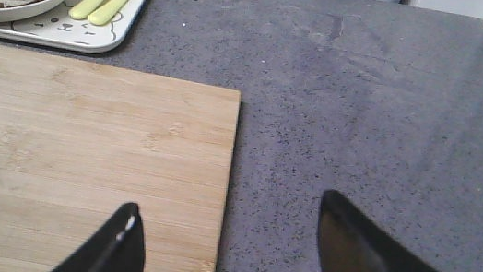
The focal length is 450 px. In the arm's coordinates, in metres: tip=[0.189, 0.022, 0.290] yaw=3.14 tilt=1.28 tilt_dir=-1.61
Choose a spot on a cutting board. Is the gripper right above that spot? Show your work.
Cutting board: at (49, 140)
Where the gripper would land: below the picture
Gap right in the picture ~ -0.128 m
Gap up in the picture ~ 0.202 m
Picture right, in the arm's axes = (cos(yaw), sin(yaw)) = (cos(3.14), sin(3.14)) = (-1.000, 0.002)
Picture up, in the arm's axes = (-sin(yaw), cos(yaw)) = (-0.002, -1.000)
Move = gap right * picture right + gap up * picture up = -0.128 * (-1.000, 0.002) + 0.202 * (-0.002, -1.000) = (0.128, -0.202) m
New position = tip + move = (0.189, 0.022) + (0.128, -0.202) = (0.317, -0.180) m
Distance to move = sqrt(0.128**2 + (-0.202)**2) = 0.239 m
Lined up (within 0.02 m)? 0.239 >= 0.02, so no
